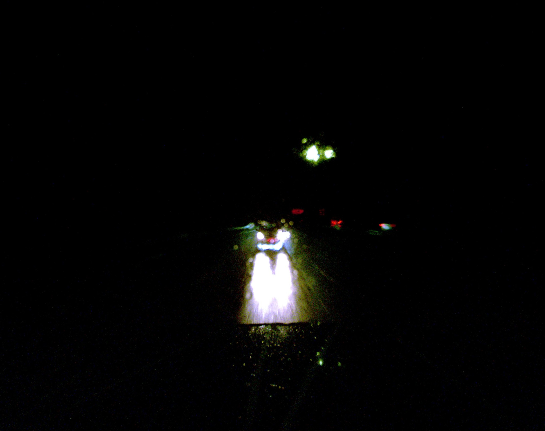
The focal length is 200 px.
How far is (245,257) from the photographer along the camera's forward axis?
30.6 feet

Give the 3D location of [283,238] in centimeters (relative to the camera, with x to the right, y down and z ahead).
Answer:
(66, 131, 1181)

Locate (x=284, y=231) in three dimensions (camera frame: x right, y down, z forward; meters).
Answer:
(0.74, 0.93, 12.27)

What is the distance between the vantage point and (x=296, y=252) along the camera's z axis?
398 inches

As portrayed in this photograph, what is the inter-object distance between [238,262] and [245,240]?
8520mm

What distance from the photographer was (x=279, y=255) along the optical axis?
966 cm

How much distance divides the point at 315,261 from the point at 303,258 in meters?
0.69

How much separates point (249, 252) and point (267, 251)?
94 cm

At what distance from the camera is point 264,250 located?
11.0 metres

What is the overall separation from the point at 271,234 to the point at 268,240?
77 centimetres

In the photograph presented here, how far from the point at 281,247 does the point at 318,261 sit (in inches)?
164

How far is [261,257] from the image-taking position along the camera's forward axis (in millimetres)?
10871

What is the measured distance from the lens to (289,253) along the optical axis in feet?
32.9

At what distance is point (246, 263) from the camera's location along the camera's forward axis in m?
7.98

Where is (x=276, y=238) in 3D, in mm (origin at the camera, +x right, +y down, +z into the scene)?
(221, 1311, 11611)

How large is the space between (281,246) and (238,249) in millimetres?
2500

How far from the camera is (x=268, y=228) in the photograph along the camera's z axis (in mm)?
11670

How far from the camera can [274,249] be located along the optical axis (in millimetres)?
10991
